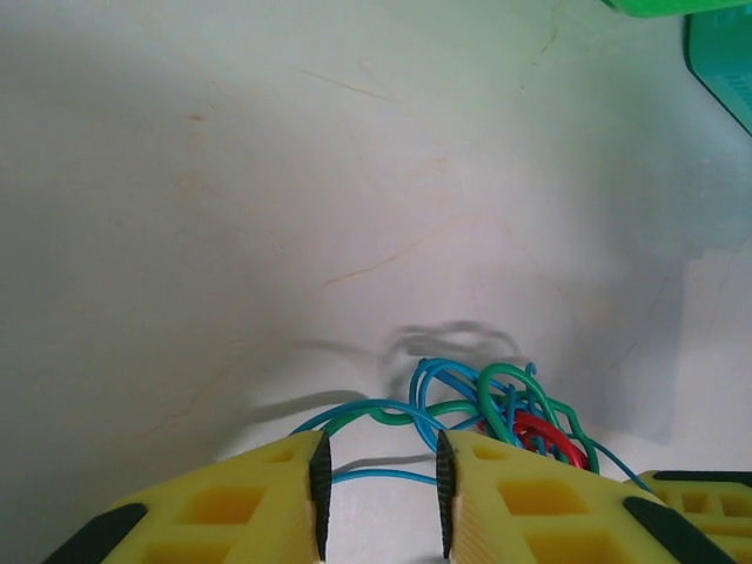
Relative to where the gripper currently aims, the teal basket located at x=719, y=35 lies 17.8 cm to the right and 8.4 cm up.
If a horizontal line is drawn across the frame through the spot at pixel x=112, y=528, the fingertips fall above it.
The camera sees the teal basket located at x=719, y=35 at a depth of 24.2 cm.
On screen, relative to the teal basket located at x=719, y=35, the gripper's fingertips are lower.
